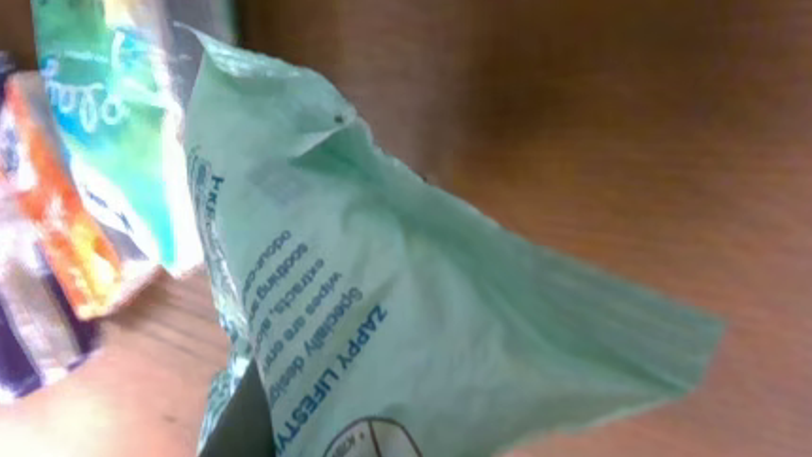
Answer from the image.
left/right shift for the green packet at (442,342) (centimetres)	right: 1.3
